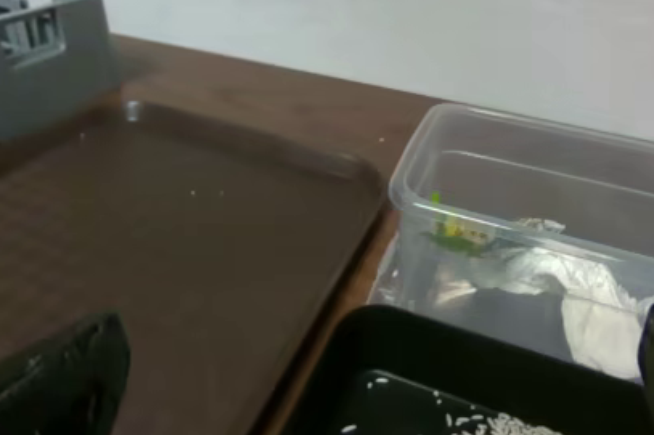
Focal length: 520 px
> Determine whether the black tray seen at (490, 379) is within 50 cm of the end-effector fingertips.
Yes.
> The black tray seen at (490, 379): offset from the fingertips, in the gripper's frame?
Right by 5.9 cm / down by 13.9 cm / forward by 12.4 cm.
